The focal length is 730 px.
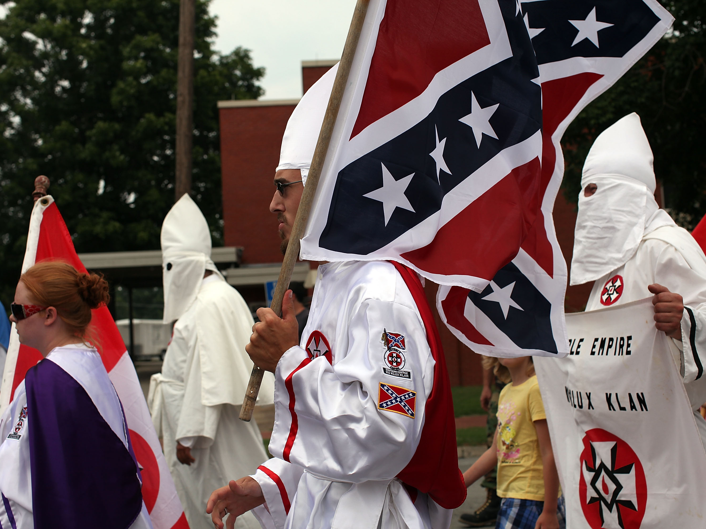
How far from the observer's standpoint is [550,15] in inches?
117

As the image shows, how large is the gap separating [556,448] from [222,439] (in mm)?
2567

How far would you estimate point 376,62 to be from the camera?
92.8 inches

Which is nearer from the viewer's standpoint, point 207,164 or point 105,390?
point 105,390

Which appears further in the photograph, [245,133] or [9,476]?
[245,133]

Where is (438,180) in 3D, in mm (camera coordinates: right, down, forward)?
(290, -284, 2456)

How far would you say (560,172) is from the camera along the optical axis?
116 inches

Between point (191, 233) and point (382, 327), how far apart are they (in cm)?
442

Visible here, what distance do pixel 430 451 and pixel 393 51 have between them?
1284mm

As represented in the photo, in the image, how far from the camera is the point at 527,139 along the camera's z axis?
2.64 m

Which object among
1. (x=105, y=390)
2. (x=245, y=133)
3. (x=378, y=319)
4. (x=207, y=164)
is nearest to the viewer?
(x=378, y=319)

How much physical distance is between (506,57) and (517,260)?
0.77 metres

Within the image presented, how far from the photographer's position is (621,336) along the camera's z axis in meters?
3.60

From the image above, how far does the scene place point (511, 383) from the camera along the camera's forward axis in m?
4.85

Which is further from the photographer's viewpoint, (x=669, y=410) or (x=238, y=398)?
(x=238, y=398)

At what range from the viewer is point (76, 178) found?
83.3 ft

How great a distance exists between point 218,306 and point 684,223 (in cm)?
1379

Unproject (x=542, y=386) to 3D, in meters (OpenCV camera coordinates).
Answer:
(1.07, 0.69, 4.09)

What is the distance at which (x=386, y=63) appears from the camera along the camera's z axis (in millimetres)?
2378

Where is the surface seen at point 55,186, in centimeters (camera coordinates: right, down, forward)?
(-1043, -273, 2547)

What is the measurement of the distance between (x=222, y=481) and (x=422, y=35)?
3992mm

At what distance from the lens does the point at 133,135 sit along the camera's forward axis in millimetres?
25282

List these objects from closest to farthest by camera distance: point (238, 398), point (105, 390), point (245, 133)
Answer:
point (105, 390) → point (238, 398) → point (245, 133)
